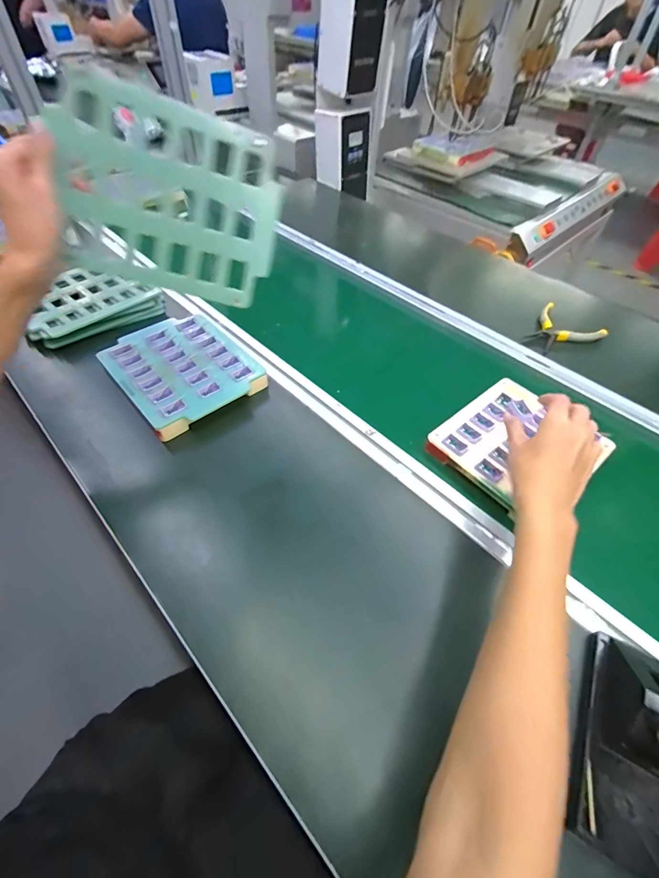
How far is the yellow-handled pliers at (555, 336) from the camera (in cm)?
69.9
